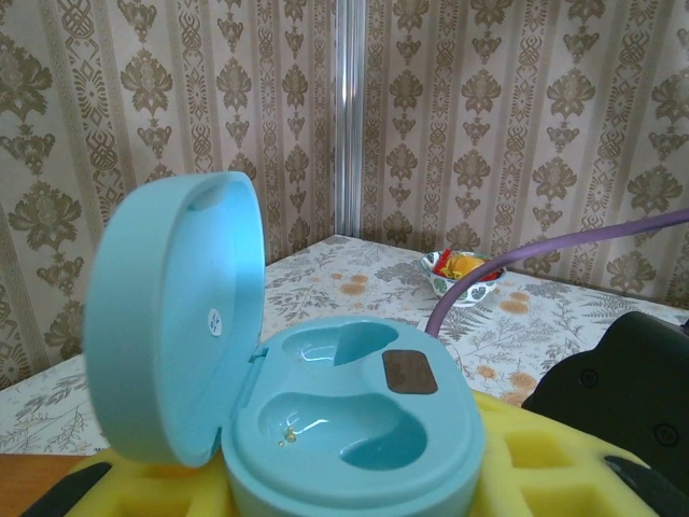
Q: Checking: how far is point (476,348) from my camera right now? Give it in centimeters. Return JSON.
A: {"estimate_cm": 50.6}
Q: Please determine how far apart point (356,369) and point (31,446) are. Give it in centimeters. Return JSON.
A: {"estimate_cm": 41.5}
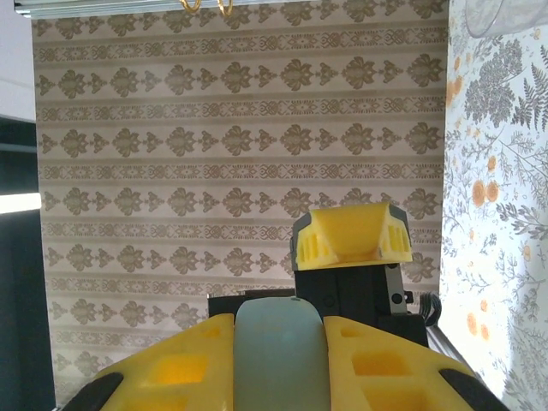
Q: Checking: how far is point (366,30) from my camera right now? Give it in centimeters. Return JSON.
A: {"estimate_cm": 71.2}
Q: Please determine how far apart point (216,75) and point (511,287) are. Give it in centimeters. Return JSON.
A: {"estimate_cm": 68.3}
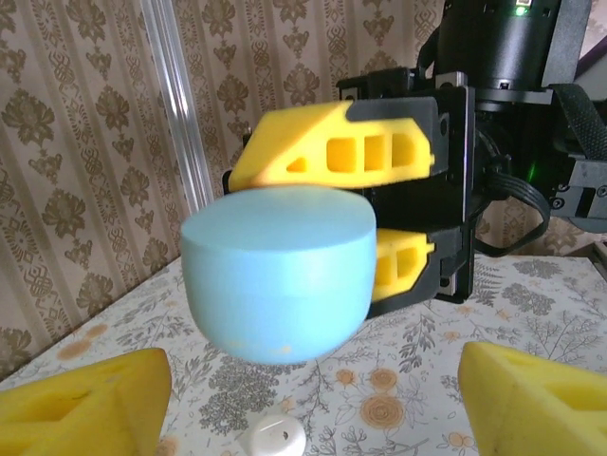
Q: Checking: how far is point (196,359) from my camera right now? Give it in centimeters. Return JSON.
A: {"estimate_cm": 44.0}
Q: Please determine how far apart point (334,125) and point (506,128) are. Give it in centimeters. Return JSON.
A: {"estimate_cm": 16.8}
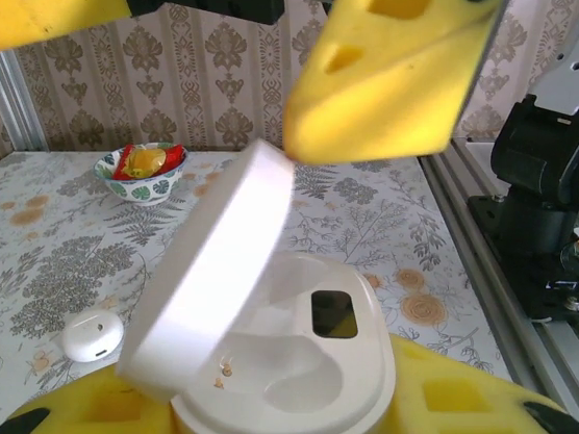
Q: Checking: how far is point (563,3) from my camera right now? Give it in centimeters. Return JSON.
A: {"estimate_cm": 58.1}
Q: Please determine how far apart point (394,412) and point (27,348) are. Give it in centimeters. Return JSON.
A: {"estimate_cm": 37.6}
